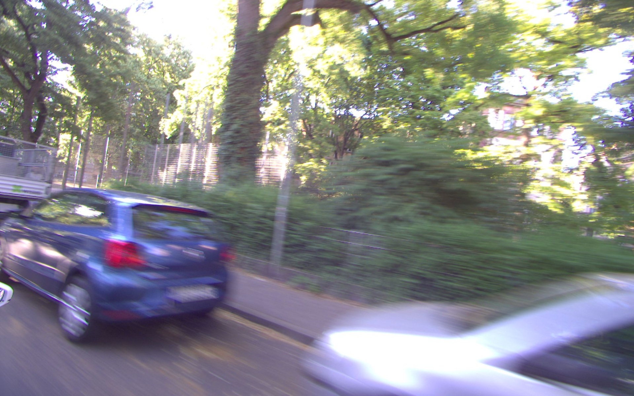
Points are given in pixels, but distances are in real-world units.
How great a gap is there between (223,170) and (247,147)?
168 cm

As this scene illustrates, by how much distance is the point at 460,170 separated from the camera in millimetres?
6055

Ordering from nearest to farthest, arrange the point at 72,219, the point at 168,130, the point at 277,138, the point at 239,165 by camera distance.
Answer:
the point at 72,219, the point at 239,165, the point at 277,138, the point at 168,130

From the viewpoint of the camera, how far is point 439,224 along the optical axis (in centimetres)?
617

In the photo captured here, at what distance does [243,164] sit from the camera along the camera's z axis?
32.7 ft

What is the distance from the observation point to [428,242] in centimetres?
531

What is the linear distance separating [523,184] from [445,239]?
2.32 metres

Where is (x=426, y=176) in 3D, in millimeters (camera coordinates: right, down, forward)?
(2003, -543, 6041)

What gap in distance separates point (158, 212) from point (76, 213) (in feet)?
3.30

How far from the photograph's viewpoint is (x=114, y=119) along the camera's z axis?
14870 mm

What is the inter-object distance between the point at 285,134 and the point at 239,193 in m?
17.2

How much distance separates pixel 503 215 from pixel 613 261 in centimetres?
257

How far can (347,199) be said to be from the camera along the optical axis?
22.5ft

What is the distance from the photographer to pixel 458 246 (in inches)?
199

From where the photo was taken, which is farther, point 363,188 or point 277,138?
point 277,138

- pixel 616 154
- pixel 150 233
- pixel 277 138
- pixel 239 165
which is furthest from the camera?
pixel 277 138

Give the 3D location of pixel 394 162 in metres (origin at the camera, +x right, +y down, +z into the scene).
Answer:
(1.64, -0.93, 7.05)

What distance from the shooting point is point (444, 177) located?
5.91 m

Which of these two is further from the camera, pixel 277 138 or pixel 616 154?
pixel 277 138

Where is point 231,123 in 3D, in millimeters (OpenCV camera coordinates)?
(-2685, -2478, 10072)

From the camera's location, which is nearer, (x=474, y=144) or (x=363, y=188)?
(x=363, y=188)

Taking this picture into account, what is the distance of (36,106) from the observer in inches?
696

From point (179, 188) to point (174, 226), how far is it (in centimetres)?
501
